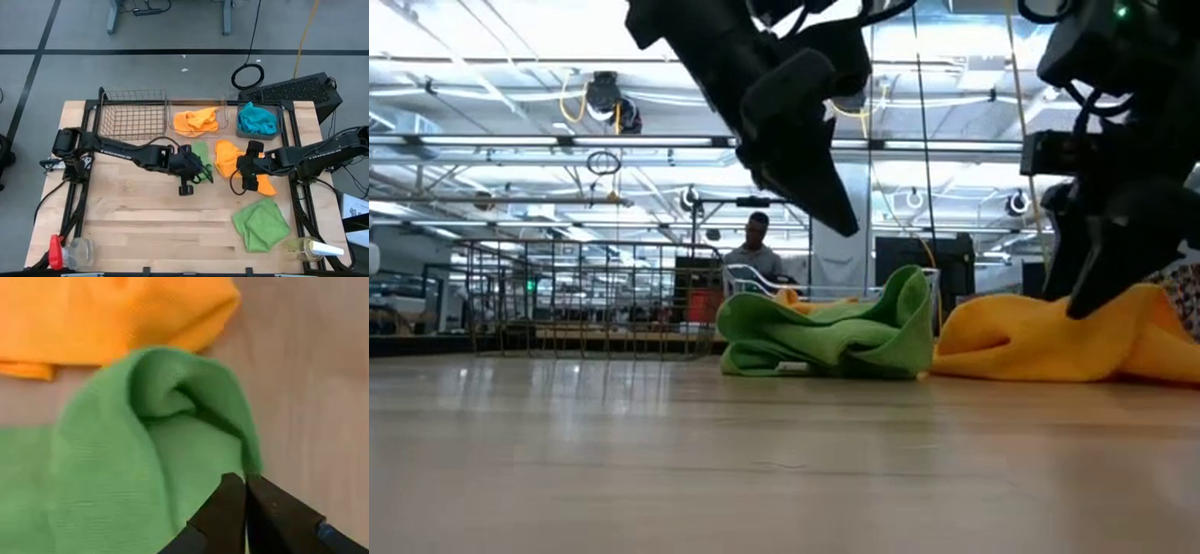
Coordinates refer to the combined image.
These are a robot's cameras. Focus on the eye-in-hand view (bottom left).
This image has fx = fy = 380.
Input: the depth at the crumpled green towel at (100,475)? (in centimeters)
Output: 16.4 cm
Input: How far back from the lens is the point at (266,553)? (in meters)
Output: 0.079 m
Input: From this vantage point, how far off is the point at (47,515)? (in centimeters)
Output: 16.3 cm
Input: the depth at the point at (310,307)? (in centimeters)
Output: 23.7 cm
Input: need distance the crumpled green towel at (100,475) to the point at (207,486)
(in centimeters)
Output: 4.8 cm
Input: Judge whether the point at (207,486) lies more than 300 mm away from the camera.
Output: No
